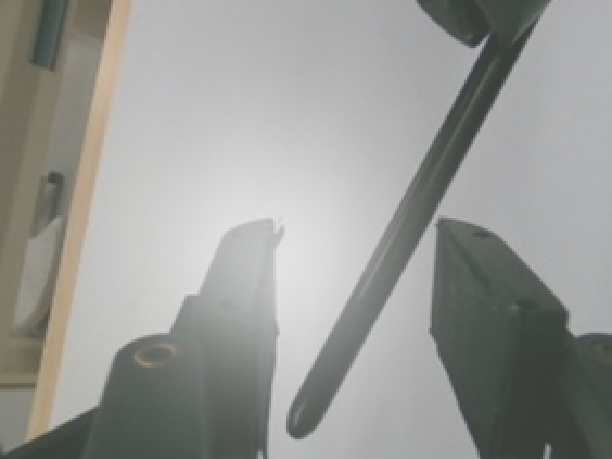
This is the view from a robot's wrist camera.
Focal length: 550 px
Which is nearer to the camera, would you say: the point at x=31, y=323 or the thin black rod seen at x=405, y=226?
thin black rod seen at x=405, y=226
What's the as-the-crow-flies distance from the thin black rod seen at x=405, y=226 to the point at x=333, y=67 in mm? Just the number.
191
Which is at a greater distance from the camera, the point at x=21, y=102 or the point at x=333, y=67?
point at x=21, y=102
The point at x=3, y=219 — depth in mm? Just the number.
1369
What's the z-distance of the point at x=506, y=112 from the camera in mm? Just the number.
197
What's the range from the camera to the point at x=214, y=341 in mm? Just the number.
77
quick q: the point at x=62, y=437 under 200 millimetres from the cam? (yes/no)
yes
